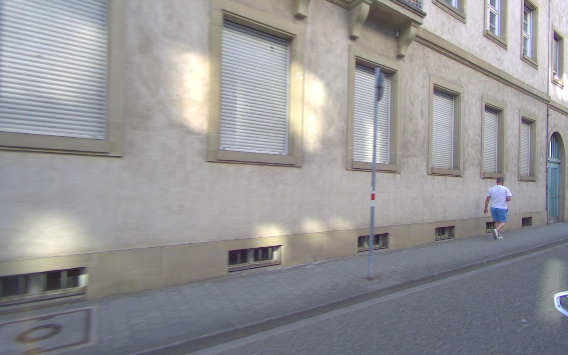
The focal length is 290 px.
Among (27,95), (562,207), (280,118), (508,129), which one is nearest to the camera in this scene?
(27,95)

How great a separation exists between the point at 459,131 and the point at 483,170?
2.27 m

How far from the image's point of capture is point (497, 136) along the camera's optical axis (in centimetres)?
976

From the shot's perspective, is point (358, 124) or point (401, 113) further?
point (401, 113)

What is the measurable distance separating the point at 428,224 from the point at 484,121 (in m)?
4.54

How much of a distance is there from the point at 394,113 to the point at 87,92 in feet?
19.1

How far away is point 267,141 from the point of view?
507 centimetres

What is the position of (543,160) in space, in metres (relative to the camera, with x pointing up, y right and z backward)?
(0.77, 10.65, -12.05)

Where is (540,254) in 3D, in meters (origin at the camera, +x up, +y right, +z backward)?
(-1.68, 5.92, -6.79)

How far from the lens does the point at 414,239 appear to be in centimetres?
706

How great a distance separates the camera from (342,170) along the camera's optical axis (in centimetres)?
579

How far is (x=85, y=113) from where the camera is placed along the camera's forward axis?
12.0 ft

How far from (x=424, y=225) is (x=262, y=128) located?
15.9 ft

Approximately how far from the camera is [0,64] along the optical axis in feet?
10.5

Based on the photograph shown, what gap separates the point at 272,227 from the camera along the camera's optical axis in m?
4.92

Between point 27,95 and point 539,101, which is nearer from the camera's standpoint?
point 27,95

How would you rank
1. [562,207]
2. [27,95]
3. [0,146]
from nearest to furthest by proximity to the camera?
[0,146] < [27,95] < [562,207]

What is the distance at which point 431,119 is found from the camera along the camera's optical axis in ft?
25.3

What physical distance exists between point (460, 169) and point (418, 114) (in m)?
2.35

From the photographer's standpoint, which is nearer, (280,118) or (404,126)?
(280,118)

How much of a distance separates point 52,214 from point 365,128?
5587 millimetres

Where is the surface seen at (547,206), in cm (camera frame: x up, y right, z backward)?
(-118, 1202, -1340)

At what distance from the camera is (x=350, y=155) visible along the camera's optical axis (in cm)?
584
